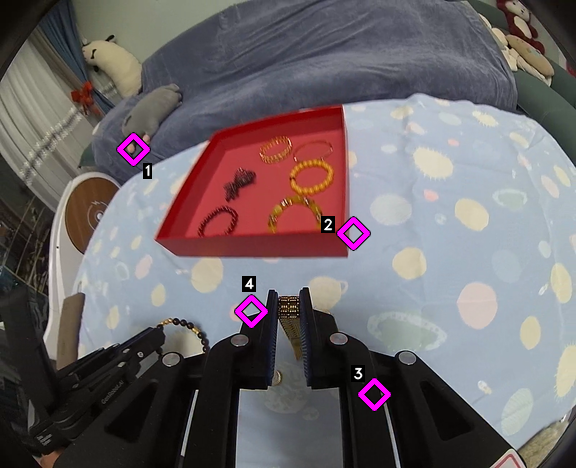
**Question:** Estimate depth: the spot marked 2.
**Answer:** 22.9 centimetres

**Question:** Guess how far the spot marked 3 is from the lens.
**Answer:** 5.1 centimetres

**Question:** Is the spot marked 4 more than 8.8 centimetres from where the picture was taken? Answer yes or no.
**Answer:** yes

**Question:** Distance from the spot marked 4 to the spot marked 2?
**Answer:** 13.3 centimetres

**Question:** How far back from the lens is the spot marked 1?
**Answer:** 91.8 centimetres

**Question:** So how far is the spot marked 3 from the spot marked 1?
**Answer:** 134.6 centimetres

